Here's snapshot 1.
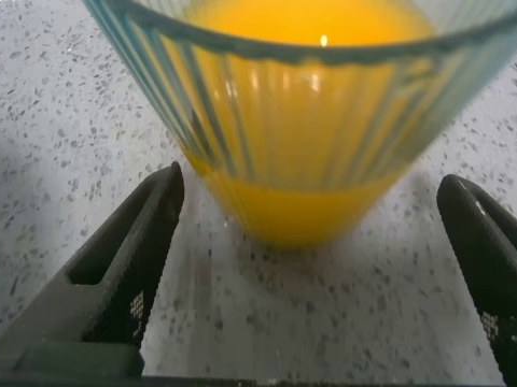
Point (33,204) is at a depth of 6 in.
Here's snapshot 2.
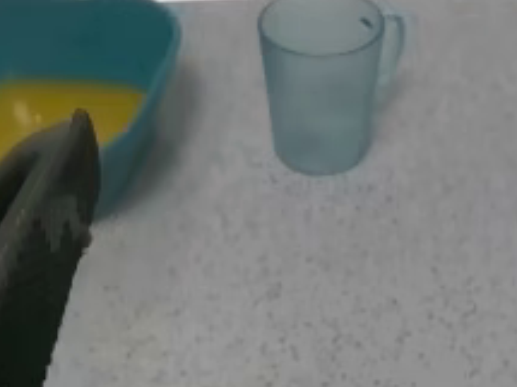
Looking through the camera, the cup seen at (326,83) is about 20 in away.
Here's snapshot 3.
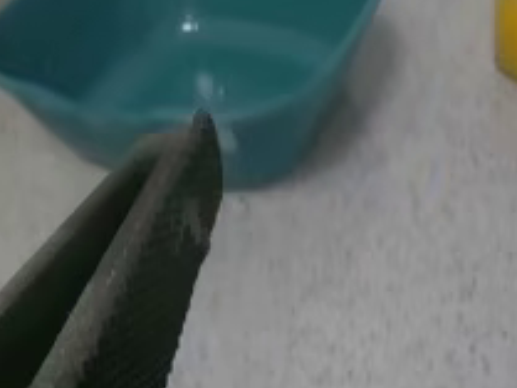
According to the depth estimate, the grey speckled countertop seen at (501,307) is 16 in from the camera.
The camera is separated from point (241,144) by 17 in.
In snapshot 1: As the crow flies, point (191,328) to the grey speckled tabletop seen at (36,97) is 5 in.
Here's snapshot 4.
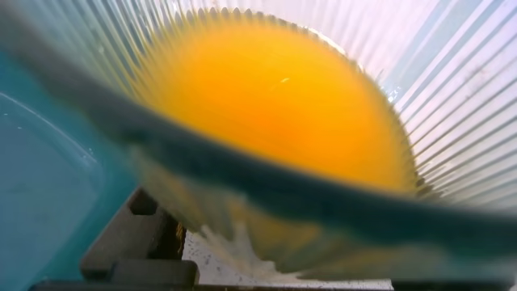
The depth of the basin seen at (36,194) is 7 in.
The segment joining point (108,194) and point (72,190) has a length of 1 in.
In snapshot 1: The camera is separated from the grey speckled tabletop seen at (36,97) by 7 in.
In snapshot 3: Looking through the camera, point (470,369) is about 15 in away.
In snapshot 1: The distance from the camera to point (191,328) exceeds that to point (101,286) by 2 in.
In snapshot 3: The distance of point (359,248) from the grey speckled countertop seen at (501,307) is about 3 in.
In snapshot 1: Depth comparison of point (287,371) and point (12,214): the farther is point (12,214).
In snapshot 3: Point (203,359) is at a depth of 16 in.
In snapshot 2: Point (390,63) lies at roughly 26 in from the camera.
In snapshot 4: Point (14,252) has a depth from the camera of 6 in.
